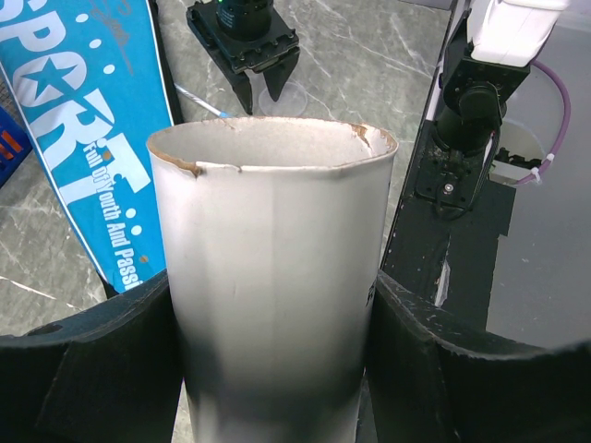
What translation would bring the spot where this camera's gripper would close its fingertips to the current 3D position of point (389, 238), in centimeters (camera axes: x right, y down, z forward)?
(11.5, -0.1, 26.6)

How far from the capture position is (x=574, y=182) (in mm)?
430

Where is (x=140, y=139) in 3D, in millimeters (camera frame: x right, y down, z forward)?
(-191, -105, 448)

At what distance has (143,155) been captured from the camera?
0.442 metres

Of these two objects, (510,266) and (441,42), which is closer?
(510,266)

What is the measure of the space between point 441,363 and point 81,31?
65.4 cm

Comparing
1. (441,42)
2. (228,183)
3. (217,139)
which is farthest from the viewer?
(441,42)

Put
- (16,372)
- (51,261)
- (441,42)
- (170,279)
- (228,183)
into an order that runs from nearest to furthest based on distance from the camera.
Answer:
(16,372)
(228,183)
(170,279)
(51,261)
(441,42)

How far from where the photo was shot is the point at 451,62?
35.2cm

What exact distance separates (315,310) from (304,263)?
1.4 cm

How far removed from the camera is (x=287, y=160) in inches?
5.14

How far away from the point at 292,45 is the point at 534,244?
346mm

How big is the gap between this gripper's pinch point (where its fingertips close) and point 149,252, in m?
0.296

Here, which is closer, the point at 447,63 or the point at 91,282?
the point at 447,63

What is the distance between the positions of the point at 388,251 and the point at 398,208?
0.188ft

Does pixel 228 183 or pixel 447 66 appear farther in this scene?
pixel 447 66

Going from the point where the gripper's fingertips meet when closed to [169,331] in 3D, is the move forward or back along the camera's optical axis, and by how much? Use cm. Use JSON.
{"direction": "back", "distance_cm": 4.0}

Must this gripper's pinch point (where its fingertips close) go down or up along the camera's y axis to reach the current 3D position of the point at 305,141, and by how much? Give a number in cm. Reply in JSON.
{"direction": "up", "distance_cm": 4.7}

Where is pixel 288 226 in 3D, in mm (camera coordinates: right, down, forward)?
(-1, 1, 79)

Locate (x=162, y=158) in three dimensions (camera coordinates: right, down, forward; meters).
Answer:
(-0.030, -0.015, 0.082)

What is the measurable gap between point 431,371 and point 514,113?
0.514 metres

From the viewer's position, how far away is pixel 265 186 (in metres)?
0.075

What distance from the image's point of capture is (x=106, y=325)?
0.260 ft

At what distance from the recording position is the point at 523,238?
40.5 centimetres

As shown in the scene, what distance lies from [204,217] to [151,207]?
372 mm

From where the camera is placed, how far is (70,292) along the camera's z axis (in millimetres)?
405

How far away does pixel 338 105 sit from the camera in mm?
495
